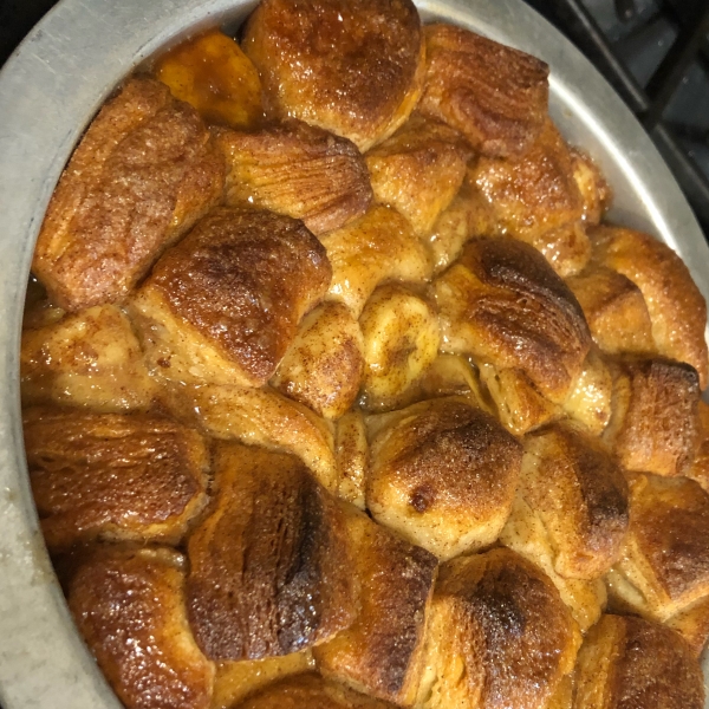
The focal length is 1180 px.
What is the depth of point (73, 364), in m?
0.27
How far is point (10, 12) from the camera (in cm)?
27.1
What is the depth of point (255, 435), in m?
0.29
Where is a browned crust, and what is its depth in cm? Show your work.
Position in the image: (127, 196)
Opposite edges: (58, 303), (186, 104)
Span in the image = sqrt((186 - 58)^2 + (303 - 104)^2) = 237 px
Real span: about 5.5 cm
Distance from the camera = focal length * real span / span in the image = 1180 * 5.5 / 237 = 27.4 cm
